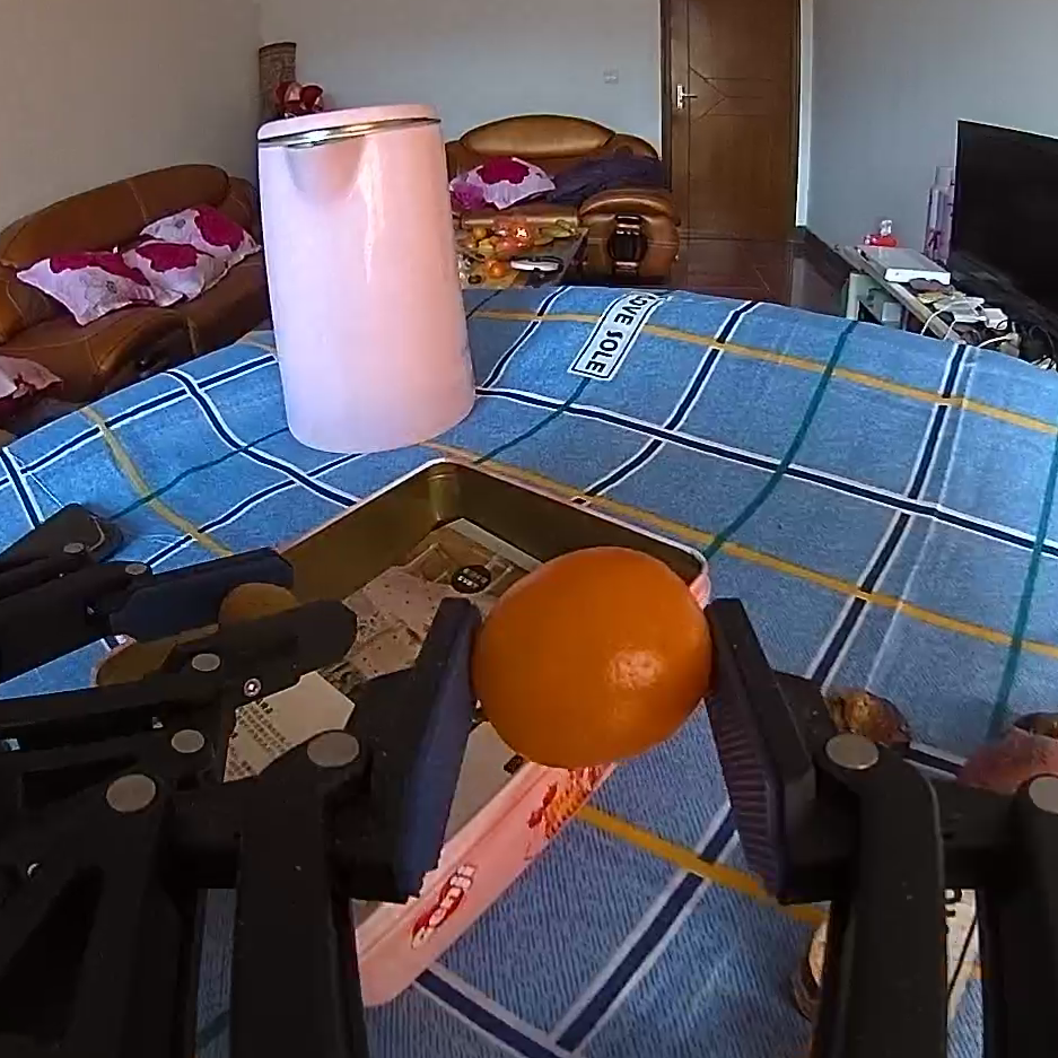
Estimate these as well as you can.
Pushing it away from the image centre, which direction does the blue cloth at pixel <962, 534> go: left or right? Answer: Right.
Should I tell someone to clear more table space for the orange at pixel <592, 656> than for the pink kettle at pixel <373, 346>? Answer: No.
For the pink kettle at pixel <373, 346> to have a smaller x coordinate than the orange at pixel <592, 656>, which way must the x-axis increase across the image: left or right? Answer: Right.
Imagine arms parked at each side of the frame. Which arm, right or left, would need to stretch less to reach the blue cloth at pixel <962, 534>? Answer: Right.
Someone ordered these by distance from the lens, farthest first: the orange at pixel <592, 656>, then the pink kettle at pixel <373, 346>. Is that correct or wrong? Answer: Wrong.
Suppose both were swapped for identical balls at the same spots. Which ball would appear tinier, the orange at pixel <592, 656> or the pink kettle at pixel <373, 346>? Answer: The pink kettle.
